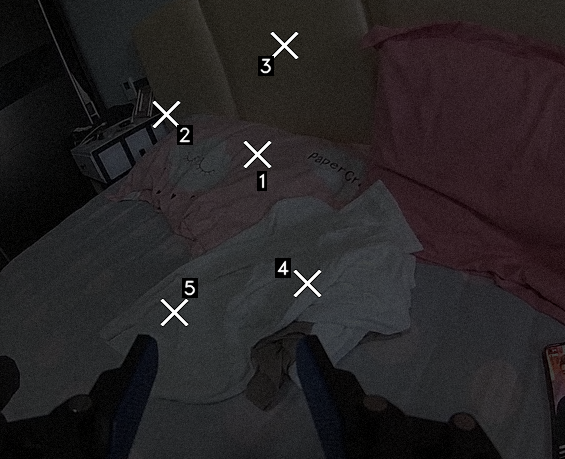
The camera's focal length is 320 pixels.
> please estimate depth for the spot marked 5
44.2 centimeters.
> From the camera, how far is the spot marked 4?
35.3 centimeters.
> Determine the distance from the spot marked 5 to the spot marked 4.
21.4 centimeters.
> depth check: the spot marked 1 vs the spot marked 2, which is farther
The spot marked 2.
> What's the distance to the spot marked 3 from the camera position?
65.3 centimeters.
